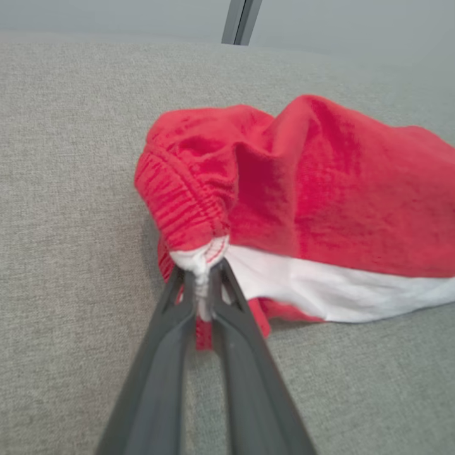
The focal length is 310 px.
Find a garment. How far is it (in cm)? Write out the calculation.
Pixel: (365, 225)
Edges: (347, 109), (371, 320)
Size in the image = √((371 - 347)² + (320 - 109)²) = 212 px
Real size ≈ 11.1 cm
Distance from the camera = focal length · real size / size in the image = 310 · 11.1 / 212 = 16.2 cm
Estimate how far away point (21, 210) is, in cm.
15.9
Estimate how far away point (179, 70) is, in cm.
27.7
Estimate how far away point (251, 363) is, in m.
0.066
